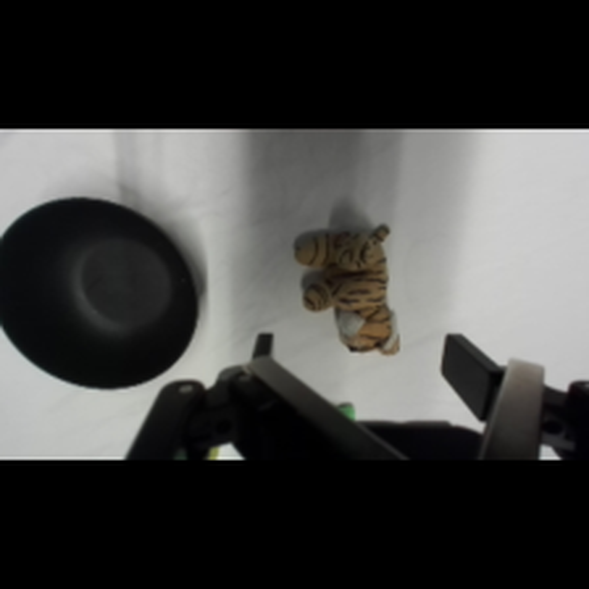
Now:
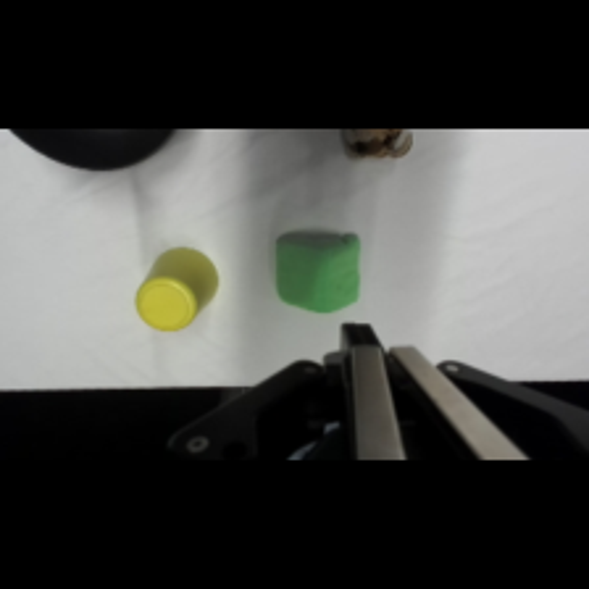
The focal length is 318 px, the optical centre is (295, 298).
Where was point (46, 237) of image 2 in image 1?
[55, 417]
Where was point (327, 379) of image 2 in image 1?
on the gripper
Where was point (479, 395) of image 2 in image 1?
on the gripper
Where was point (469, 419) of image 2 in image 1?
on the gripper
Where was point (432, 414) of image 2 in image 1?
on the gripper
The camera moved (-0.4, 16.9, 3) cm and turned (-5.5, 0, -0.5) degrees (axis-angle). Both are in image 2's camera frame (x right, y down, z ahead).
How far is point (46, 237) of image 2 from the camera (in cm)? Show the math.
In image 1: (55, 417)
Lens distortion: small
Without the rotation = (55, 417) rotated by (5.5, 0, 0.5) degrees = (61, 381)
Shift in y = 381 - 237 = 144 px
Pixels from centre = 381 - 298 = 83 px
Depth = (focal length * move down - pixels from centre * move ahead) / shift = (318 * 16.9 - 83 * 3) / 144 = (5374.2 - 249) / 144 = 5125.2 / 144 = 35.6 cm
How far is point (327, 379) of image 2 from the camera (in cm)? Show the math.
In image 1: it moves with the camera, so can't triangulate
Estimated depth ~ 11.2 cm
